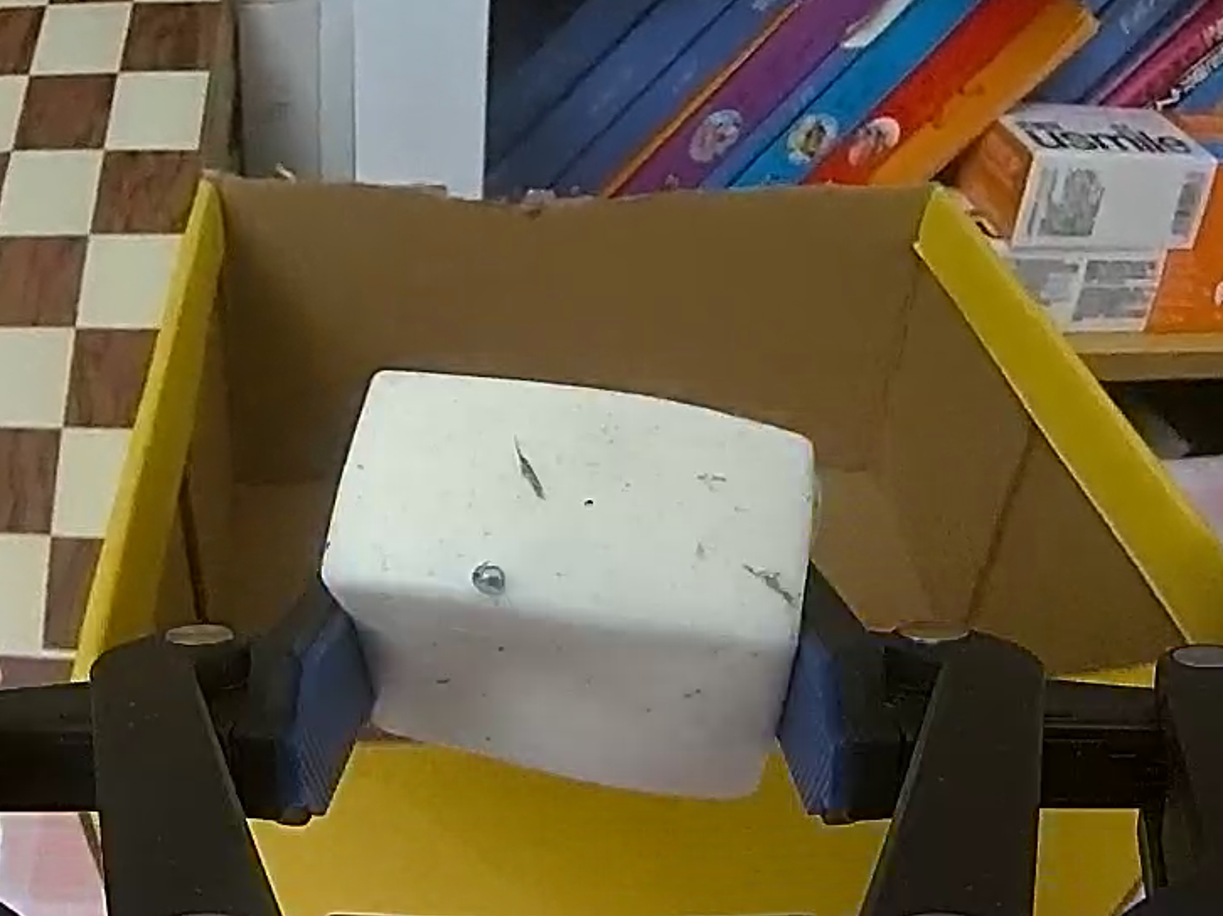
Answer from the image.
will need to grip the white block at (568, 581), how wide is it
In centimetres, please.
5.0 centimetres
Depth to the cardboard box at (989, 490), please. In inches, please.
14.2 inches
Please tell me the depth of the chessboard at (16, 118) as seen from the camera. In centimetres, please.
37.1 centimetres
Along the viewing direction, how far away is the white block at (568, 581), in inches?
4.9 inches
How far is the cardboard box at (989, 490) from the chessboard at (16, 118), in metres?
0.324 metres
